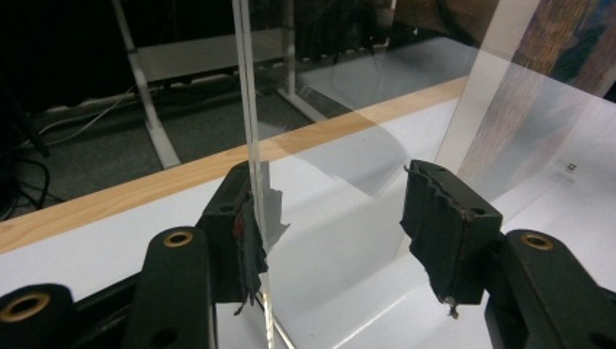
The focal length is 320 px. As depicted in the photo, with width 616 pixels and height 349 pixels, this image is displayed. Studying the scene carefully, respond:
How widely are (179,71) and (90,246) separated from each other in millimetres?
1513

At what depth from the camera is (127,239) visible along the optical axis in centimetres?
23.8

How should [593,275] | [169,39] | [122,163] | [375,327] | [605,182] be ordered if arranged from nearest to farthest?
[375,327] < [593,275] < [605,182] < [122,163] < [169,39]

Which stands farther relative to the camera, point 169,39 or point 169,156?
point 169,39

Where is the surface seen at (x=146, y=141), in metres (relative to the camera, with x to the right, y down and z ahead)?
(-0.778, -0.159, 1.508)

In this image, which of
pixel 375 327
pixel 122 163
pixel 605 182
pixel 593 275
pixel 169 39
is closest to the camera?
pixel 375 327

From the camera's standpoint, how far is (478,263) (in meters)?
0.076

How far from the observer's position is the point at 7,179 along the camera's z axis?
1.195 m

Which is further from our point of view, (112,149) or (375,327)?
(112,149)

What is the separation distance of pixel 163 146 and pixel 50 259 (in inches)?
51.49

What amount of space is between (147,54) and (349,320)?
1584mm

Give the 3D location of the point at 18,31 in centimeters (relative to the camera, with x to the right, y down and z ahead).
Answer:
(-130.8, -64.8, 141.8)

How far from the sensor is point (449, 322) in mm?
191

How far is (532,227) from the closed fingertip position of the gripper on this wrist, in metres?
0.227

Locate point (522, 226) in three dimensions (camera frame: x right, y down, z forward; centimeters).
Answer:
(17.6, 4.2, 25.7)

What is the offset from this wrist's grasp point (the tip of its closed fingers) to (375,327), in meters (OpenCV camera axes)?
(0.031, 0.084, 0.075)

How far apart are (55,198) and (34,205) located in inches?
2.63

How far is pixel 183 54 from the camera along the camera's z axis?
4.990 ft

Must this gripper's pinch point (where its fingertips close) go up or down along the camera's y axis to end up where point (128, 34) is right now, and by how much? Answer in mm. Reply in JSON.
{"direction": "up", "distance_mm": 586}

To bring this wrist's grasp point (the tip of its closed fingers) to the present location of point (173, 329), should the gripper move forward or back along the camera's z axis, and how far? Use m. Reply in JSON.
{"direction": "back", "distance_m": 0.065}

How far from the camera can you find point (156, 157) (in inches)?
55.20

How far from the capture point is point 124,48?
1.323 m

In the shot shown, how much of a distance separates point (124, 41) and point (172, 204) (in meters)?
1.335

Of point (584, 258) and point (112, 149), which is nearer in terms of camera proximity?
point (584, 258)

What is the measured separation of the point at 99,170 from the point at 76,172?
3.71 inches

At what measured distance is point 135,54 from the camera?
1.349m

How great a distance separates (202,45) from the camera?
1.550m
